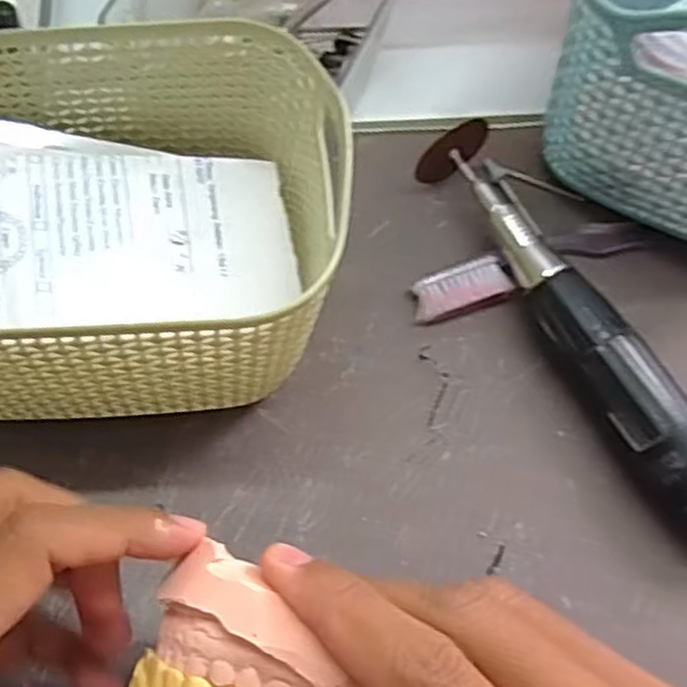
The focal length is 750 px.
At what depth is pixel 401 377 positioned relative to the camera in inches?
11.64

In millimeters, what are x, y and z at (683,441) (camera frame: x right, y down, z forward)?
(110, 35, 268)

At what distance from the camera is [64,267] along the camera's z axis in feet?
0.803

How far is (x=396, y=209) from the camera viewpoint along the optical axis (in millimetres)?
335

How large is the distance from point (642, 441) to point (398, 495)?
0.278 ft

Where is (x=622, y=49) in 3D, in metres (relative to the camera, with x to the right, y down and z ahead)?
(0.089, -0.095, 0.278)

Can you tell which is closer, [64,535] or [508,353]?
[64,535]

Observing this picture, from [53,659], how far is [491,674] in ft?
0.424

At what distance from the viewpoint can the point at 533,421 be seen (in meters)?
0.295

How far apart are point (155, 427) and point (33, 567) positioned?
0.115 m

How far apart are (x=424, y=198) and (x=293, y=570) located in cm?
20.9

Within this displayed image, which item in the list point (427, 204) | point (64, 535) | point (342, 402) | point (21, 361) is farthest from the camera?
point (427, 204)

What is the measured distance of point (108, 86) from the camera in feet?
0.888

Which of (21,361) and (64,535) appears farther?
(21,361)

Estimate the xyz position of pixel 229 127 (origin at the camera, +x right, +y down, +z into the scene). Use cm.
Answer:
(-4.6, -8.1, 29.3)

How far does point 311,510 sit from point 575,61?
0.189 metres

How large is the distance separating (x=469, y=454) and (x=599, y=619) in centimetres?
7.0

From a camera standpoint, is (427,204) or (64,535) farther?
(427,204)

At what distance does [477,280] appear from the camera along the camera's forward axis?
1.019 feet

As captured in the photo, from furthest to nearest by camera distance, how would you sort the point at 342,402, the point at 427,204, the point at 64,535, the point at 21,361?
the point at 427,204
the point at 342,402
the point at 21,361
the point at 64,535

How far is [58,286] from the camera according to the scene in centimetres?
24.1

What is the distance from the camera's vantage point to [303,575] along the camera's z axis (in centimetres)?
16.8

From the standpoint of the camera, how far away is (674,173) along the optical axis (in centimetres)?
30.0
